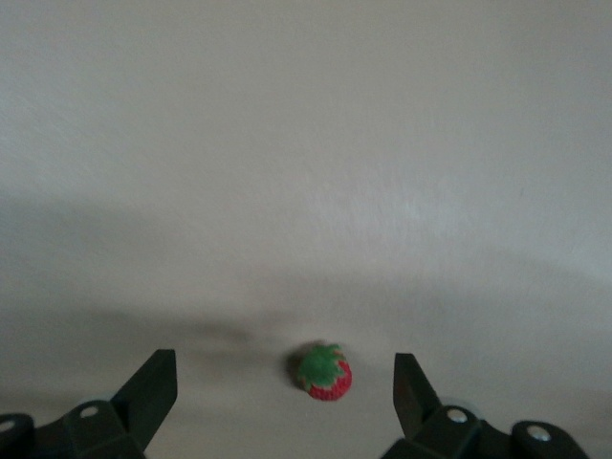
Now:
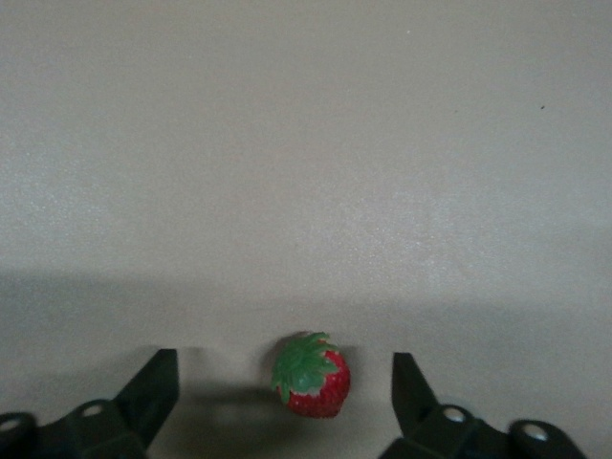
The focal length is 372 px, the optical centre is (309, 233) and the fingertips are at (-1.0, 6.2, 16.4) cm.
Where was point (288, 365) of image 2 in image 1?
[311, 367]
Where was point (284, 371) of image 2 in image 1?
[308, 370]
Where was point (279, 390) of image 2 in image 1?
[303, 382]
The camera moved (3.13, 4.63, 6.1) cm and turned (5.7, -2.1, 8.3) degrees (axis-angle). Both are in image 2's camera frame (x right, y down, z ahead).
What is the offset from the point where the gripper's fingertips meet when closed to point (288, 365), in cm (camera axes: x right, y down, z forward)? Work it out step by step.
In image 1: (311, 367)
Lens distortion: small
Without the rotation = (311, 367) rotated by (-5.7, 2.1, -8.3) degrees = (348, 408)
Shift in x = 348 − 288 = 60 px
Pixels from centre = 348 − 309 = 39 px
Depth = (focal length × move right − pixels from centre × move ahead) / shift = (372 × 3.13 − 39 × 6.1) / 60 = (1164.36 − 237.9) / 60 = 926.46 / 60 = 15.4 cm
Right of the camera = (x − centre x) × depth / focal length = (288 − 309) × 15.4 / 372 = -0.9 cm
Down from the camera = (y − centre y) × depth / focal length = (365 − 233) × 15.4 / 372 = 5.5 cm
Offset = (right, down, depth) − fingertips = (-0.9, 5.5, 15.4) − (-1.0, 6.2, 16.4) = (0.1, -0.7, -1.0) cm
Between the fingers? yes
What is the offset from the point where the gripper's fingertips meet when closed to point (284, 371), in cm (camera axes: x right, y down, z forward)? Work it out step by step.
In image 1: (308, 370)
Lens distortion: small
Without the rotation = (308, 370) rotated by (-5.7, 2.1, -8.3) degrees = (345, 412)
Shift in x = 345 − 284 = 61 px
Pixels from centre = 345 − 309 = 36 px
Depth = (focal length × move right − pixels from centre × move ahead) / shift = (372 × 3.13 − 36 × 6.1) / 61 = (1164.36 − 219.6) / 61 = 944.76 / 61 = 15.5 cm
Right of the camera = (x − centre x) × depth / focal length = (284 − 309) × 15.5 / 372 = -1.0 cm
Down from the camera = (y − centre y) × depth / focal length = (371 − 233) × 15.5 / 372 = 5.8 cm
Offset = (right, down, depth) − fingertips = (-1.0, 5.8, 15.5) − (-1.0, 6.2, 16.4) = (0.0, -0.4, -0.9) cm
Between the fingers? yes
